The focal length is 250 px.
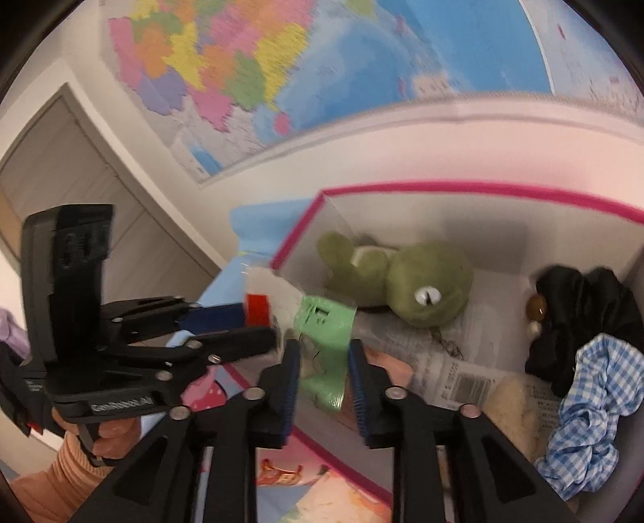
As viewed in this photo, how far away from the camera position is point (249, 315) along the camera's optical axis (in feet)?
0.526

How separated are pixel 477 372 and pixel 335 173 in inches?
9.94

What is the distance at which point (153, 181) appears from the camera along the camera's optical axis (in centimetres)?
101.3

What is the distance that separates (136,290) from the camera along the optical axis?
43.88 inches

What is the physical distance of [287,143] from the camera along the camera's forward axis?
273 mm

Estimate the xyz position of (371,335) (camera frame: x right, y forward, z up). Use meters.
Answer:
(0.039, 0.199, -0.043)

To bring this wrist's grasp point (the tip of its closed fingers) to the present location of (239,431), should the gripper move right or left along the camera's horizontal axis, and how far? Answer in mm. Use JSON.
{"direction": "left", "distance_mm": 25}

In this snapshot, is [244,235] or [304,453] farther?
[244,235]

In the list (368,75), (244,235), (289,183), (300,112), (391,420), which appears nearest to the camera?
(391,420)

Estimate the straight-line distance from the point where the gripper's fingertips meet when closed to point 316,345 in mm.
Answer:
12

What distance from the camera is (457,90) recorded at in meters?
0.114

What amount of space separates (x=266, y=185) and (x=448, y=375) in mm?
386

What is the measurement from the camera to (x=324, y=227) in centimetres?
22.5

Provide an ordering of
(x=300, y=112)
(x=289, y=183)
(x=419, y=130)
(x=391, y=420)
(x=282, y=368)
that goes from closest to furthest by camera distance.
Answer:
(x=391, y=420) < (x=282, y=368) < (x=419, y=130) < (x=300, y=112) < (x=289, y=183)

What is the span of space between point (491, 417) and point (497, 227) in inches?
4.78

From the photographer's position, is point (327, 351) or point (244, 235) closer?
point (327, 351)

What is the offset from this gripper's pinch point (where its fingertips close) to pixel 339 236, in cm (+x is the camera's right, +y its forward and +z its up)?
(1.0, 5.9, 7.3)

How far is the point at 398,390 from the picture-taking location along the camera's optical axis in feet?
0.256

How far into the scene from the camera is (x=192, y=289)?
52.93 inches

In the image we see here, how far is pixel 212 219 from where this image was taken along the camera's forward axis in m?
0.823

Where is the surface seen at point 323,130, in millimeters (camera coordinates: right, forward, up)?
(-1, 225, 161)

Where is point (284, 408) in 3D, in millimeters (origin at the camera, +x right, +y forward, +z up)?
(-13, 73, -41)

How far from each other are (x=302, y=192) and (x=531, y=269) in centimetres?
31.0

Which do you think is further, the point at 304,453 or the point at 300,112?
the point at 300,112

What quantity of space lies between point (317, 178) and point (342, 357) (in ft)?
0.838

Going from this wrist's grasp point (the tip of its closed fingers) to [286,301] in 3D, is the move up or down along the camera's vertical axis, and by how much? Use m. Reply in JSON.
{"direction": "up", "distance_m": 0.026}

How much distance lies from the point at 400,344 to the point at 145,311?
0.199 meters
